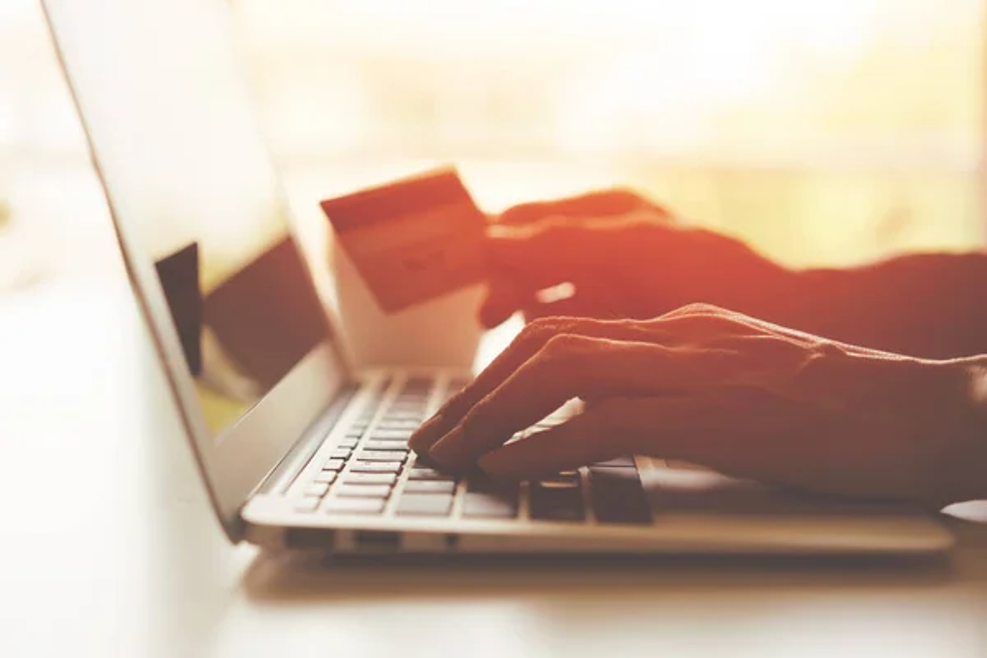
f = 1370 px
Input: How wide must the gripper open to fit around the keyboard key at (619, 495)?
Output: roughly 1.8 cm
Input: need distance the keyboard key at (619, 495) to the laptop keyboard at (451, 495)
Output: About 5.0 cm apart.
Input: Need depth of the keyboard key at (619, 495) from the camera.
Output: The keyboard key at (619, 495) sits about 40.7 cm away.
